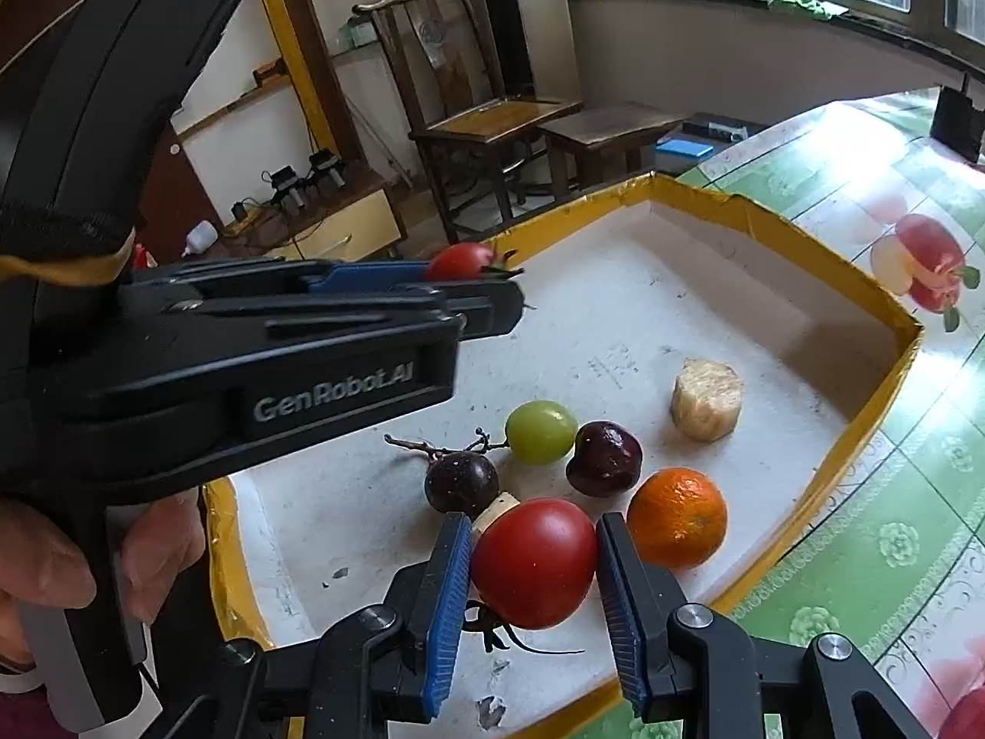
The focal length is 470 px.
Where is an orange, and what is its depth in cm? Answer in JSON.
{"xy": [675, 515], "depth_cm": 14.2}
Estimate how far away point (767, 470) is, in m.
0.175
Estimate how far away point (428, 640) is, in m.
0.070
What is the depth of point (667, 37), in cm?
119.4
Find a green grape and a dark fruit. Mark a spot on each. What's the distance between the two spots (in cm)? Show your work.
Green grape: pixel (540, 432), depth ≈ 17.9 cm
Dark fruit: pixel (607, 460), depth ≈ 16.8 cm
Gap in the image plane ≈ 2.6 cm
Depth gap = 17.9 − 16.8 = 1.1 cm
Straight-line distance = √(gap in the image plane² + depth gap²) = √(2.6² + 1.1²) = 2.8 cm
